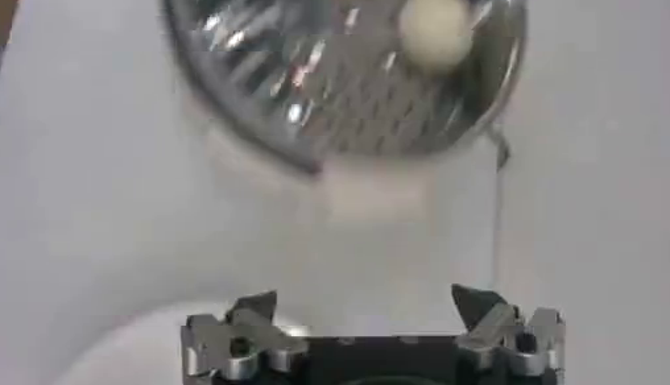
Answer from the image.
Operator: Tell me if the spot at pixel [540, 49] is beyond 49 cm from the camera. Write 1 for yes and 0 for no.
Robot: 1
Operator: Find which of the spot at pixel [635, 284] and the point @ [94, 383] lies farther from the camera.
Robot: The spot at pixel [635, 284] is farther.
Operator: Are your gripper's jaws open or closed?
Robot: Open
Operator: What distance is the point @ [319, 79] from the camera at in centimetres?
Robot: About 36.9 cm.
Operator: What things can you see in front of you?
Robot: I can see a shiny round metal object with small holes, a pale rounded object by it, a white curved shape at the lower left, pale surfaces and my gripper.
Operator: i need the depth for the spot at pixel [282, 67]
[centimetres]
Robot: Around 35.8 cm.
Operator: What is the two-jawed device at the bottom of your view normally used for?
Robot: It is used for grasping and holding objects.
